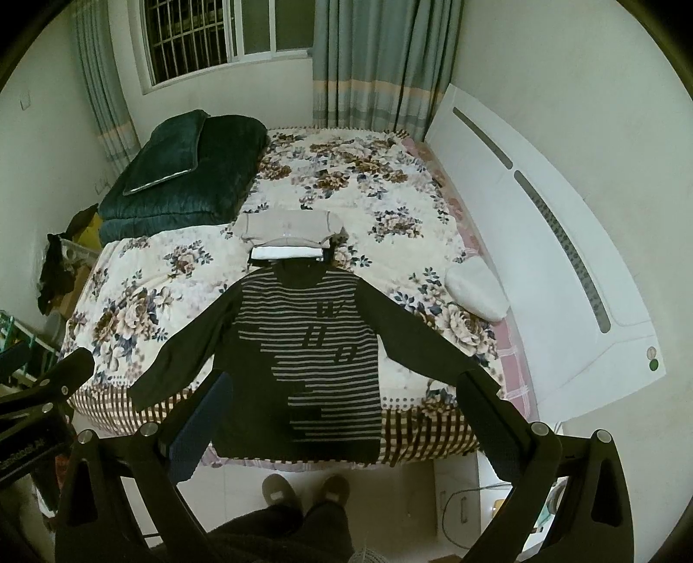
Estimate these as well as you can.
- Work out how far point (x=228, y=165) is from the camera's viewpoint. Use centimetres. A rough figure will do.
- I'd estimate 103 cm.
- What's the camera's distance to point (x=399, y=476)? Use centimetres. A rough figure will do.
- It's roughly 98 cm from the lens.
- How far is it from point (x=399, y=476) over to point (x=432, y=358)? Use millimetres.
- About 662 mm apart.
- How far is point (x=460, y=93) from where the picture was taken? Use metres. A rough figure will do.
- 1.14 m or so.
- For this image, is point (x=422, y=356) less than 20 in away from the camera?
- no
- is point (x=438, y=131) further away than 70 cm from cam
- yes
